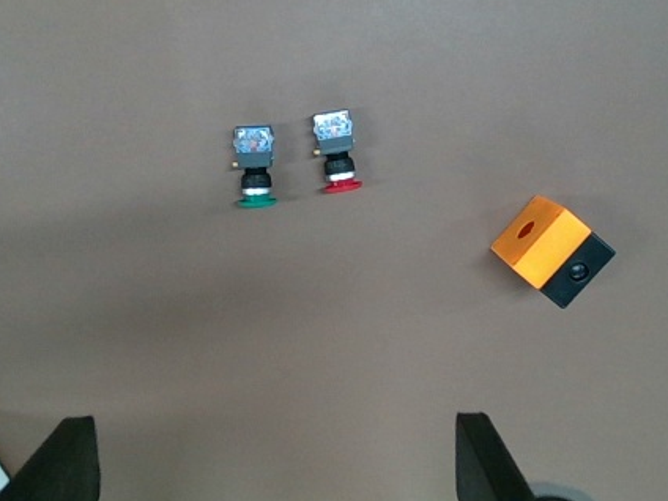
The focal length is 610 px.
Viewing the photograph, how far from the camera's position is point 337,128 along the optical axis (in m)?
0.57

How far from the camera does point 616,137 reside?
60.4 centimetres

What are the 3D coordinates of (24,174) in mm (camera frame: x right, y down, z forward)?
(-312, -77, 599)

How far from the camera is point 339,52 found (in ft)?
1.89

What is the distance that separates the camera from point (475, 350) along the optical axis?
0.67 metres

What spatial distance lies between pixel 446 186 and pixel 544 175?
99mm

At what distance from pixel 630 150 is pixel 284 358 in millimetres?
414

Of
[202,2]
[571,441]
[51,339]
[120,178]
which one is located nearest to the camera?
[202,2]

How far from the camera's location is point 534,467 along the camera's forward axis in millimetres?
705

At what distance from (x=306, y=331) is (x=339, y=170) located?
180 mm

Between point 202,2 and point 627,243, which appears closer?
point 202,2

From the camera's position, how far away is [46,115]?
0.58m

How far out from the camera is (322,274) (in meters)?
0.64

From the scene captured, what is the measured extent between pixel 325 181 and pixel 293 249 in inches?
3.05

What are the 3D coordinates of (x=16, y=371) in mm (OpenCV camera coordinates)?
(-342, 130, 656)

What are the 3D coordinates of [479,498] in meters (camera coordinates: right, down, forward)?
(0.031, 0.052, 0.133)

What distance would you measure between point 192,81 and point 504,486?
53.2 cm

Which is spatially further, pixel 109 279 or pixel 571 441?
pixel 571 441

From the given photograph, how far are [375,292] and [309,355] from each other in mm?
99

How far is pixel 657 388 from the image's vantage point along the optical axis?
68.2 centimetres

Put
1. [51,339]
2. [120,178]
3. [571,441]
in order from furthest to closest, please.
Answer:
[571,441]
[51,339]
[120,178]

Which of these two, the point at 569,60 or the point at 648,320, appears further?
the point at 648,320

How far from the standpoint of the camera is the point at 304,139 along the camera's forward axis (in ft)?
1.96
